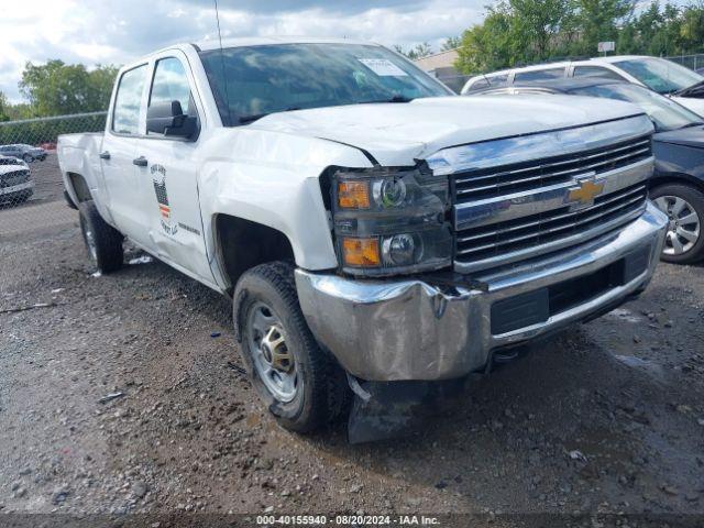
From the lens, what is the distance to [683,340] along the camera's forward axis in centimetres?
388

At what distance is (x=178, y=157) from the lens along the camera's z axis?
363 centimetres

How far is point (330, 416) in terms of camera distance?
2979 millimetres

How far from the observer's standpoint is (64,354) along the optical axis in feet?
14.4

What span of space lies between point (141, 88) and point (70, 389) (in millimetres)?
2229

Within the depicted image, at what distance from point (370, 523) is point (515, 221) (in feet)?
4.47

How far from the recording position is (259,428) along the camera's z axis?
128 inches

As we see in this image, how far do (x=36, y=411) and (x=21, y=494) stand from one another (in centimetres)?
81

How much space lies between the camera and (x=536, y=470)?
2754mm

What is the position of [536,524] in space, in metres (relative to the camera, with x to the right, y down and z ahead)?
(0.72, 1.01, 2.44)

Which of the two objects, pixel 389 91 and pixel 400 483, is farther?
pixel 389 91

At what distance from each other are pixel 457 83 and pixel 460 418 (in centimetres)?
1846

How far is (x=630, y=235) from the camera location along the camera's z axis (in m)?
3.06

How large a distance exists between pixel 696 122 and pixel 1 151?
21.4 metres

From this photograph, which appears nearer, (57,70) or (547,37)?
(547,37)

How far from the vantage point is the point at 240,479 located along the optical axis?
2852 millimetres

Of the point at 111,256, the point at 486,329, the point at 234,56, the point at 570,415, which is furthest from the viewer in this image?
the point at 111,256

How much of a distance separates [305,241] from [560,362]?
1.91 meters

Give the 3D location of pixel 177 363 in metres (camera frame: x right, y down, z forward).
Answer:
(-1.13, 0.65, 4.07)

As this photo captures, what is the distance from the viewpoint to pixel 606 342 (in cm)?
391

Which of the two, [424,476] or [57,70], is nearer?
[424,476]

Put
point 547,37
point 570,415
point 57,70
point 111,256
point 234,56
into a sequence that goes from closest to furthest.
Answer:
point 570,415 < point 234,56 < point 111,256 < point 547,37 < point 57,70

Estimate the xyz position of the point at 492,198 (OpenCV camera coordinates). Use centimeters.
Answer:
(56, -26, 249)
